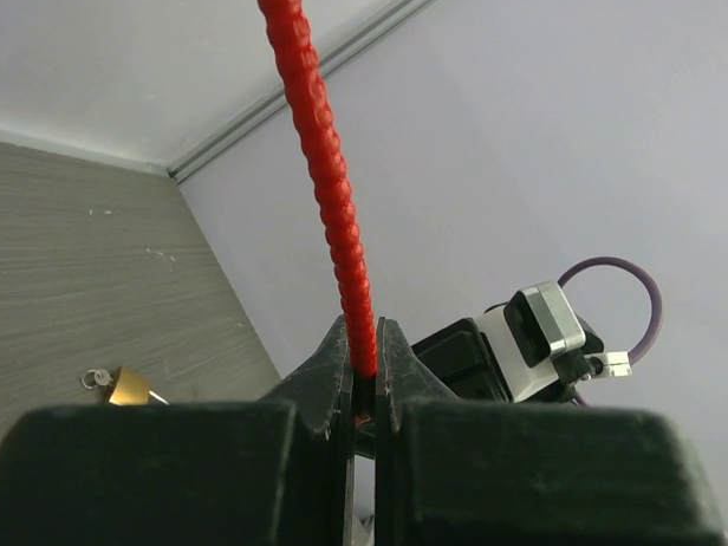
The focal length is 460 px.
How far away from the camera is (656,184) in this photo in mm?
689

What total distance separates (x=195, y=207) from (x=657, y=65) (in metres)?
0.80

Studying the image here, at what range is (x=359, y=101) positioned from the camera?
2.578 feet

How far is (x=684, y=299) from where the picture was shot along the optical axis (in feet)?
2.26

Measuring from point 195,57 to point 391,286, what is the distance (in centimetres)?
45.1

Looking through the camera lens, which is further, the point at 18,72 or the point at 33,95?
the point at 33,95

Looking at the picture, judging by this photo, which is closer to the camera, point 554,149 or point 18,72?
point 18,72

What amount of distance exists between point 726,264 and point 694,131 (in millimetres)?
202

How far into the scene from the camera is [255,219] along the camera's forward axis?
84.7 centimetres

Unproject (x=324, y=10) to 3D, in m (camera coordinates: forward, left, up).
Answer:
(0.667, 0.057, 0.380)

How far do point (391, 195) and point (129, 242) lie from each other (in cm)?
40.8

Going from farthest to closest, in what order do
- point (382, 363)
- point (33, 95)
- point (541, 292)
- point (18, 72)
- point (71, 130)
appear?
1. point (71, 130)
2. point (33, 95)
3. point (18, 72)
4. point (541, 292)
5. point (382, 363)

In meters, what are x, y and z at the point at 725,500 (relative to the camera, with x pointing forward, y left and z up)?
(0.697, -0.553, -0.349)

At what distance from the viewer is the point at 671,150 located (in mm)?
681

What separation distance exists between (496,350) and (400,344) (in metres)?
0.20

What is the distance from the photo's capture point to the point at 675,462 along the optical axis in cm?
3.2

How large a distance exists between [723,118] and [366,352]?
80.0cm

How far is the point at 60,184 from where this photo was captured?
576 mm

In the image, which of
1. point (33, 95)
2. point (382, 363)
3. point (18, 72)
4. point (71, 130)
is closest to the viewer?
point (382, 363)

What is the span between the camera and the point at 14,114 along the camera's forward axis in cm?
54.3

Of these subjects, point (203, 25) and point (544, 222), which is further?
point (544, 222)

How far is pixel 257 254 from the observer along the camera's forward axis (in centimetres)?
85.0

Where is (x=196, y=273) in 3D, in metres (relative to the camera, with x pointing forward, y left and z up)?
(0.737, 0.265, -0.001)
